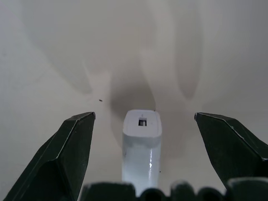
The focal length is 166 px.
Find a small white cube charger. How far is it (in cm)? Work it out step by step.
Position in the image: (142, 149)
Endpoints: (122, 151), (160, 153)
Apparent span = sqrt((160 - 122)^2 + (153 - 151)^2) = 38 px
True span: about 2.4 cm
Depth = focal length * true span / apparent span = 166 * 2.4 / 38 = 10.5 cm
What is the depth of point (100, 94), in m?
0.13
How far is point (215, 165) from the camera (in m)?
0.08
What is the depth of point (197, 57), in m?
0.11
